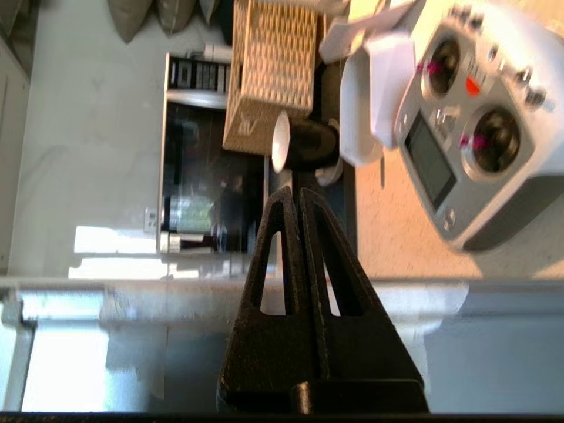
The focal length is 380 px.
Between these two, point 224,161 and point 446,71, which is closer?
point 446,71

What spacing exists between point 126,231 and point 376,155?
1.096 m

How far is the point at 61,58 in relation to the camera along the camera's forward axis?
1.405m

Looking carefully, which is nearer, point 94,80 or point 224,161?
point 224,161

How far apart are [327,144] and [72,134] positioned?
3.759 ft

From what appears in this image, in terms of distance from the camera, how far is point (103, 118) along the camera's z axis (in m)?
1.415

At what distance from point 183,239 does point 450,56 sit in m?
0.783

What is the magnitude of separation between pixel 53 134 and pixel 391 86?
131.7 cm

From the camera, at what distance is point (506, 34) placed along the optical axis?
0.894ft

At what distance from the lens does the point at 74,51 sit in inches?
56.28

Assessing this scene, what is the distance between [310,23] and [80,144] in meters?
1.027

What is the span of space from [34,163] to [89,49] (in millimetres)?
510

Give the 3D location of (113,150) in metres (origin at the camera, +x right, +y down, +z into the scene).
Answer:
(-0.639, -0.233, 1.403)

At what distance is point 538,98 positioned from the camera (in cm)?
24.5

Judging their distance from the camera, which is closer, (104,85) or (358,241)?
(358,241)

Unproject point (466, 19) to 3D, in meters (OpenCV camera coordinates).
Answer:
(0.146, -0.153, 0.307)

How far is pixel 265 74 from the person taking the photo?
0.690 m

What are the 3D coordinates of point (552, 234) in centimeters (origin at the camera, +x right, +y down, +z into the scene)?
(20.3, 1.7, 29.2)

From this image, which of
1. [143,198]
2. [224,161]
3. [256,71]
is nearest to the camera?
[256,71]

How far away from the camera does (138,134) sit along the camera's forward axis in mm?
1450

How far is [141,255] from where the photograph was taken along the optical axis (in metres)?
1.359

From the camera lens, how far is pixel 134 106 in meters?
1.469

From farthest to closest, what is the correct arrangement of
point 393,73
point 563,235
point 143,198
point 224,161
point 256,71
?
point 143,198, point 224,161, point 256,71, point 393,73, point 563,235
